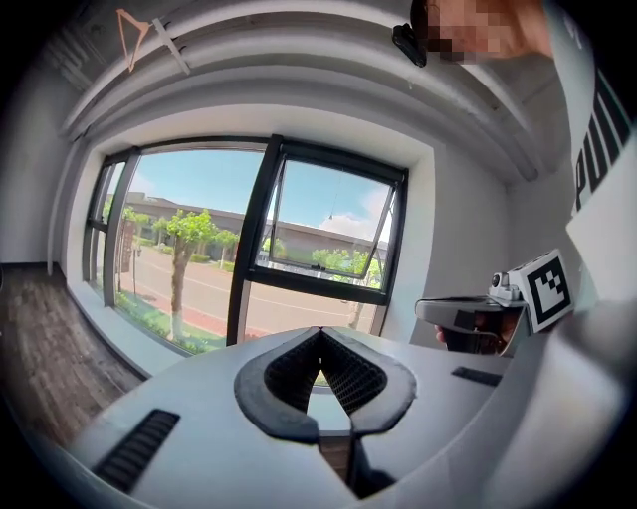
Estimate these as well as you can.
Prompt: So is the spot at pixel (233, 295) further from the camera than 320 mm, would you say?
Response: Yep.

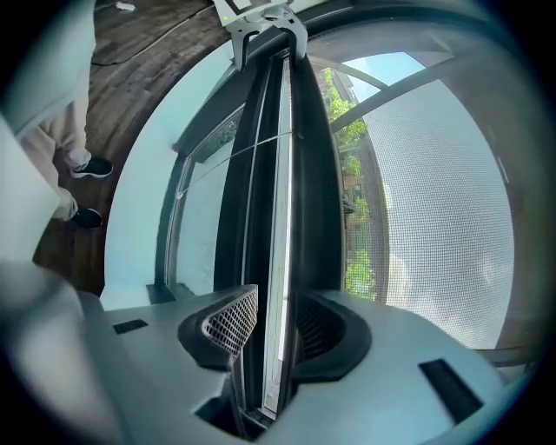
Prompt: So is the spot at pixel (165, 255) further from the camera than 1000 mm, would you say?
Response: Nope.

